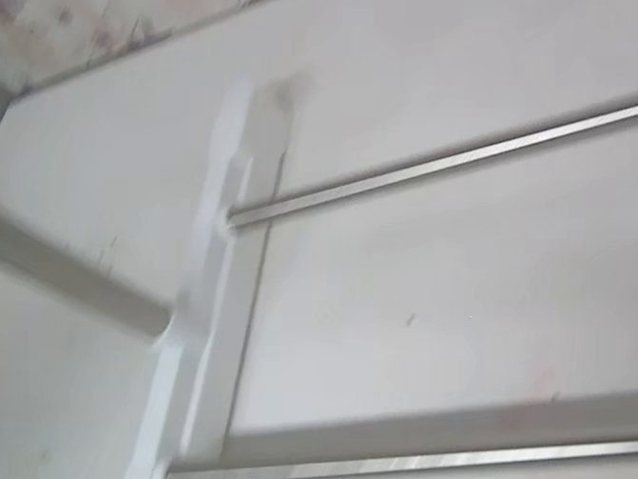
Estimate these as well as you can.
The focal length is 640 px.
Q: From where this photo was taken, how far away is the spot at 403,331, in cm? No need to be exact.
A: 37 centimeters
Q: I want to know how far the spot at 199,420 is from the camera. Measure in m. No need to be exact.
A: 0.40 meters
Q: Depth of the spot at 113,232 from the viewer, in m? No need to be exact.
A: 0.60 meters
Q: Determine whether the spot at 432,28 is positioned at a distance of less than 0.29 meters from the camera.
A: nope
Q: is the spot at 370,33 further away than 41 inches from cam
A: nope
